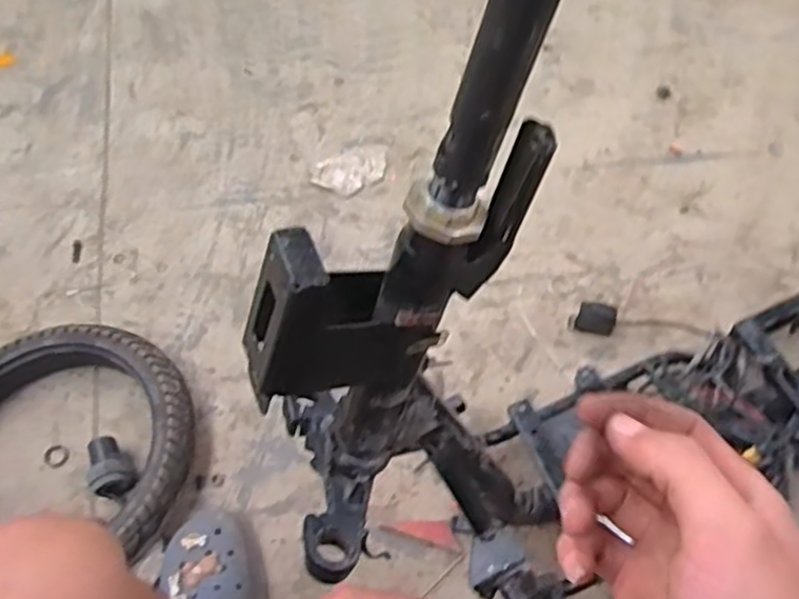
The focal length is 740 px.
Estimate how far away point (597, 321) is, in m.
0.977
